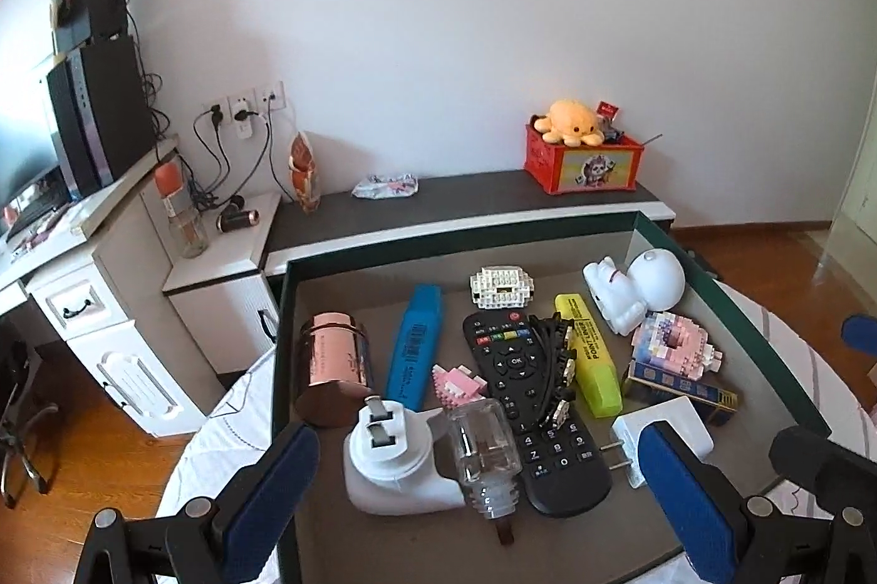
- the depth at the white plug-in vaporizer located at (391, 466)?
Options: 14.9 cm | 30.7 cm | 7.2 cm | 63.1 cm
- 14.9 cm
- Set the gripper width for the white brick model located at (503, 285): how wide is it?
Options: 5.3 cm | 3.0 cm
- 3.0 cm
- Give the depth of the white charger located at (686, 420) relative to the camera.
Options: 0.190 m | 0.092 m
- 0.190 m
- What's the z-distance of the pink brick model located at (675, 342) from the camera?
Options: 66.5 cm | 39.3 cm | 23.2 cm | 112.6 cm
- 23.2 cm
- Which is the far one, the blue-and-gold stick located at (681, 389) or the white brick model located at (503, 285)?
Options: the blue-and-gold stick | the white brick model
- the white brick model
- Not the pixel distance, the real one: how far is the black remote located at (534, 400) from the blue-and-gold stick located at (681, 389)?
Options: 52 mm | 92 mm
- 92 mm
